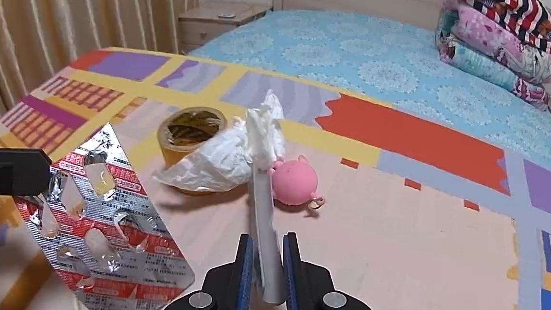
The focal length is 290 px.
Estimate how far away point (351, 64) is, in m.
0.965
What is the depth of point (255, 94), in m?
0.279
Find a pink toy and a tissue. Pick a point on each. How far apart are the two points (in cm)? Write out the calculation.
Pink toy: pixel (293, 178), depth ≈ 17.7 cm
Tissue: pixel (219, 165), depth ≈ 16.8 cm
Difference in the image plane ≈ 4.4 cm
Depth difference = 17.7 - 16.8 = 0.9 cm
Distance = √(difference in the image plane² + depth difference²) = √(4.4² + 0.9²) = 4.5 cm
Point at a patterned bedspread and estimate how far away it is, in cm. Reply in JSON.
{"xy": [441, 221], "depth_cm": 17.4}
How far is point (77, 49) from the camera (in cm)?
113.6
